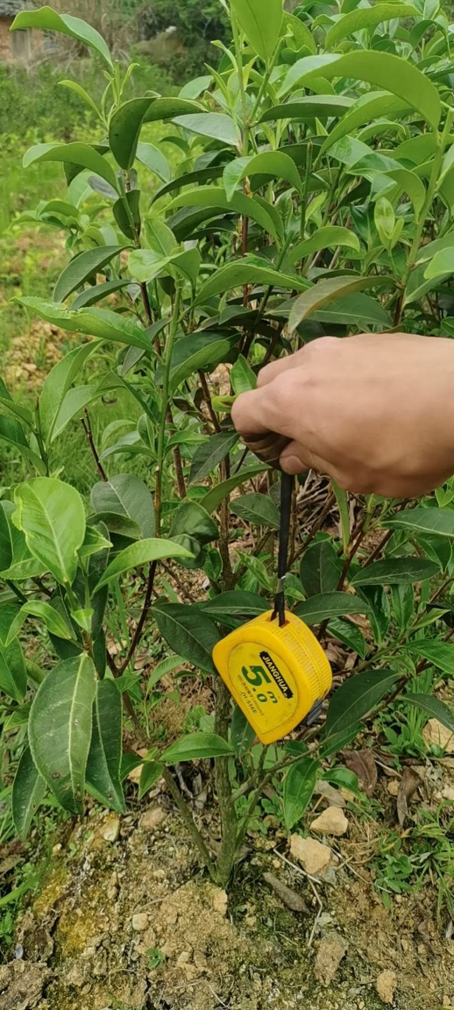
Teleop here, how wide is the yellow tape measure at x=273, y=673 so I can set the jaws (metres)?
0.063 m

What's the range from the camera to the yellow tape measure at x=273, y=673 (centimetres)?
46.2 cm

